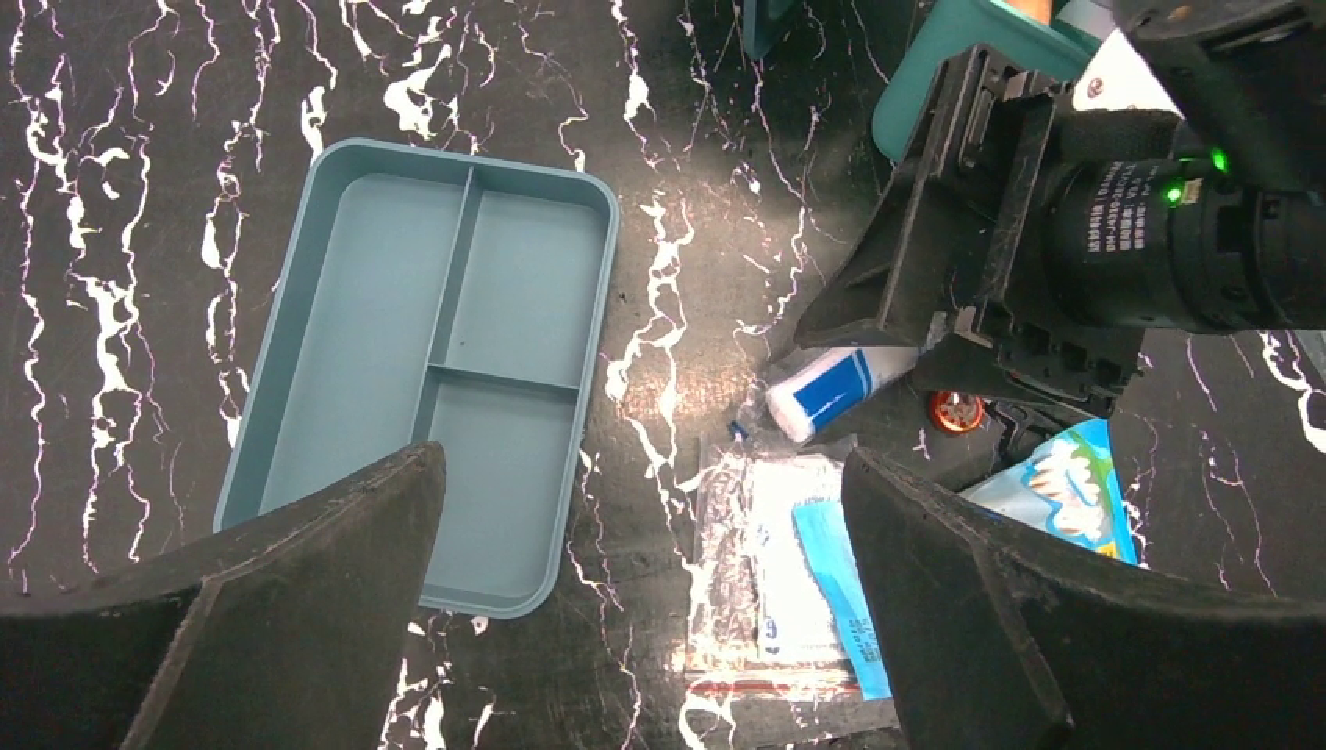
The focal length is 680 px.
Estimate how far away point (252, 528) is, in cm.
9.5
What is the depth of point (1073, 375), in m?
0.23
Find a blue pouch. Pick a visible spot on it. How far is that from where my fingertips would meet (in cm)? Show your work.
Where the fingertips would meet: pixel (639, 462), depth ≈ 14.9 cm
Blue pouch: pixel (821, 527), depth ≈ 31.0 cm
Forward = object depth − fingertip depth = 31.0 − 14.9 = 16.1 cm
Right of the fingertips ≈ 8.1 cm
Down from the fingertips ≈ 4.9 cm
Straight-line distance = √(forward² + right² + down²) = √(16.1² + 8.1² + 4.9²) = 18.7 cm
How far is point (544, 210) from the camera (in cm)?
36.1
